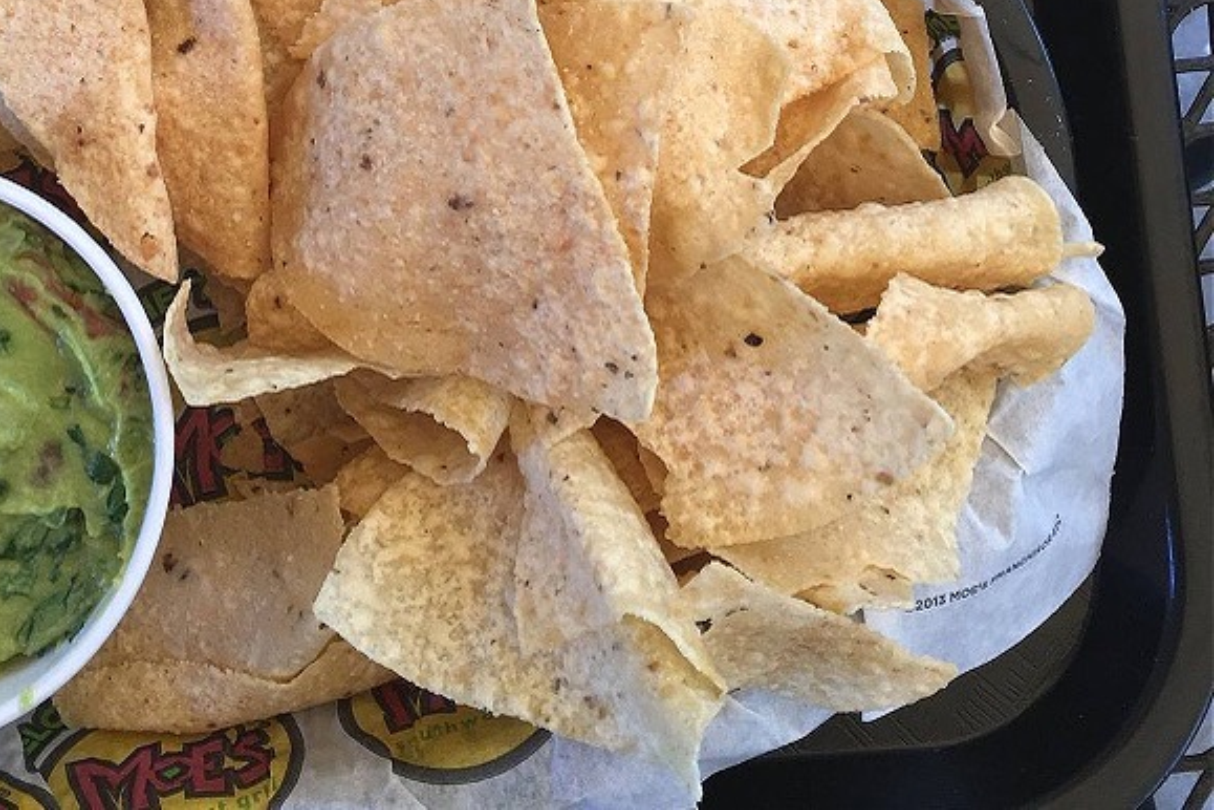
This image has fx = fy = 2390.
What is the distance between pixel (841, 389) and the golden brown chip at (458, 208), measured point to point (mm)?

They're about 54 mm apart.

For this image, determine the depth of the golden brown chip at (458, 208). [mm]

About 302 mm from the camera.

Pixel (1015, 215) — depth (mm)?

Approximately 316 mm.

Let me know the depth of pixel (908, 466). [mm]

That's 301 mm.

